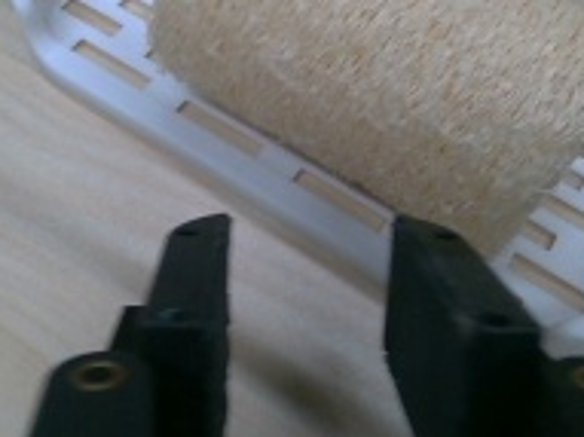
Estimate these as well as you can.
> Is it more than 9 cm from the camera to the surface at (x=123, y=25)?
yes
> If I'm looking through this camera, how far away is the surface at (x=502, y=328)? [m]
0.072
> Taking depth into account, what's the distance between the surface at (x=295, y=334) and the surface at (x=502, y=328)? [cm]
6.5
